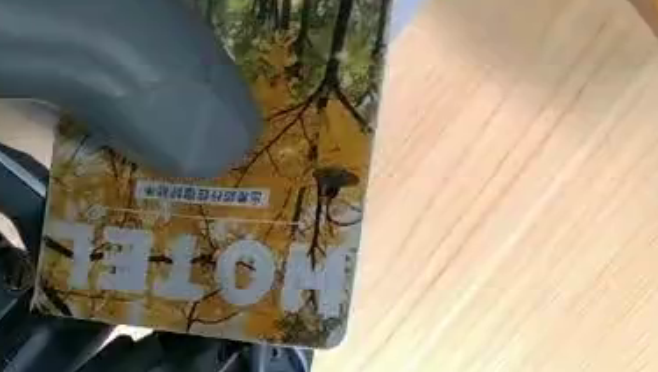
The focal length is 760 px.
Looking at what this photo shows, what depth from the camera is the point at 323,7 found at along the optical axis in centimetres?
11.9

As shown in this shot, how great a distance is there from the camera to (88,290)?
12.2 centimetres

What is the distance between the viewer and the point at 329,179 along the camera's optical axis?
0.119m

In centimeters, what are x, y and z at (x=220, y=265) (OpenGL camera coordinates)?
(-1.8, -1.3, -12.0)

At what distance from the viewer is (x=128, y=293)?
0.398 ft

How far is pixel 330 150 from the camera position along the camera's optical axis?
0.390ft

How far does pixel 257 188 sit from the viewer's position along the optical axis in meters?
0.119

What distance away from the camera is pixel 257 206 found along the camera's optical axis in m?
0.119

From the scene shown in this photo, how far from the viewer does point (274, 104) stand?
119mm

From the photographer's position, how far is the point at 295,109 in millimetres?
119
